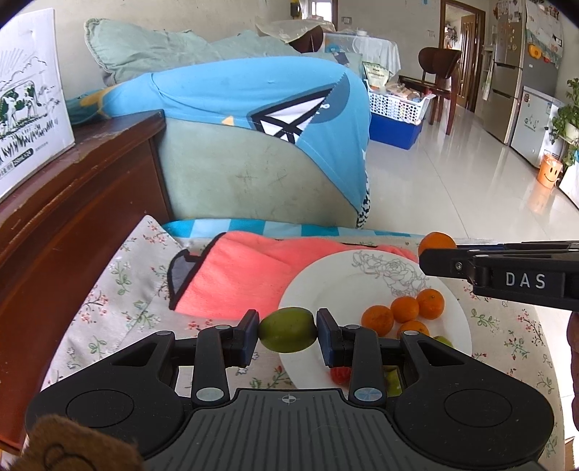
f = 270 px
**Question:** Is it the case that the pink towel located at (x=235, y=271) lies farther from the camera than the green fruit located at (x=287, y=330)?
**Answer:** yes

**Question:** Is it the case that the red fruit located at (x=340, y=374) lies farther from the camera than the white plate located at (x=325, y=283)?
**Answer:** no

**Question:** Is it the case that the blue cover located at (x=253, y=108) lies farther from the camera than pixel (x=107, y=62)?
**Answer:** no

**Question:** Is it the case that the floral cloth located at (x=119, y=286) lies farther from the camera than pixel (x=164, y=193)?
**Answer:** no

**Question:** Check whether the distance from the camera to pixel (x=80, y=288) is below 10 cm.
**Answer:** no

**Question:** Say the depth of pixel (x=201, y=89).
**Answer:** 306 mm

